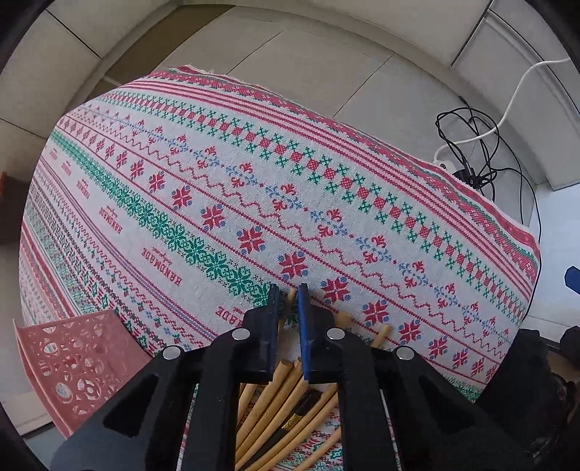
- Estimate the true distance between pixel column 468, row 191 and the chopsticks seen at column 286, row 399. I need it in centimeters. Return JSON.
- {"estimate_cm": 20.6}
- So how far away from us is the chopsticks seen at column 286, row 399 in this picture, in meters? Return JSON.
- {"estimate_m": 0.118}
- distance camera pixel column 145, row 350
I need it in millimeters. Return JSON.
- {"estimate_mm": 133}
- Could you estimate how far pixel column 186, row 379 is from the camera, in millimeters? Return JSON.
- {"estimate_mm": 62}
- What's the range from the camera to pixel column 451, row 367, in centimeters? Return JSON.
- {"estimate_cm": 10.9}
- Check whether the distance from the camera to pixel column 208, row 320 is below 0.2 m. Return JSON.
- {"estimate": true}
